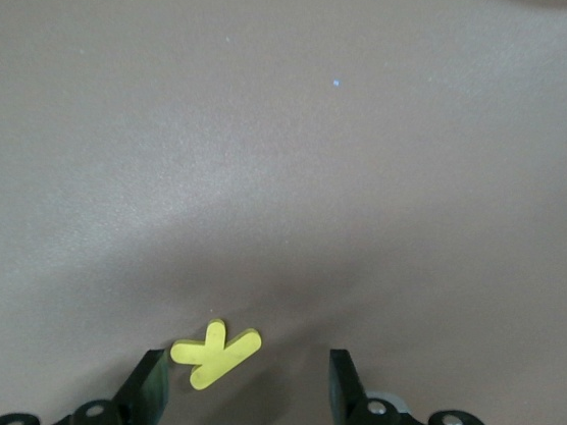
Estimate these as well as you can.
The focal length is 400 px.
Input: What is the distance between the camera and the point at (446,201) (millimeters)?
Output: 190mm
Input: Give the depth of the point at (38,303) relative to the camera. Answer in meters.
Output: 0.156m
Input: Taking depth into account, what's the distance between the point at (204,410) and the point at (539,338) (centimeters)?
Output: 16.4cm
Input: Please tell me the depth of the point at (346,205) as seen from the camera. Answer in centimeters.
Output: 18.1cm
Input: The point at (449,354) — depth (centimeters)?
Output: 18.6cm
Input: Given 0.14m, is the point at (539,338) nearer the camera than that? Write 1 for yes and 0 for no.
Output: 0
